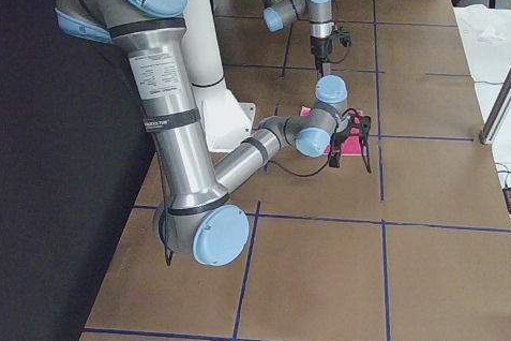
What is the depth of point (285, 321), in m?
1.056
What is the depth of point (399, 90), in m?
1.626
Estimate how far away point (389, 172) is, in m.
1.368
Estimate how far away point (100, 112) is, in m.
1.180
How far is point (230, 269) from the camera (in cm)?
114.8
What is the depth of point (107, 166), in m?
1.267
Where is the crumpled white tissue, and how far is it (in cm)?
(485, 35), 204.0 cm
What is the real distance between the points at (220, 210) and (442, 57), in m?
1.502
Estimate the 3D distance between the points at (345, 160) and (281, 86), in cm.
49.3
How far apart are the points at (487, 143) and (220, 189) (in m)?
1.082
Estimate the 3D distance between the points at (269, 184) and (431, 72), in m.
0.919
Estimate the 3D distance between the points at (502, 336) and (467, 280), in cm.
17.1
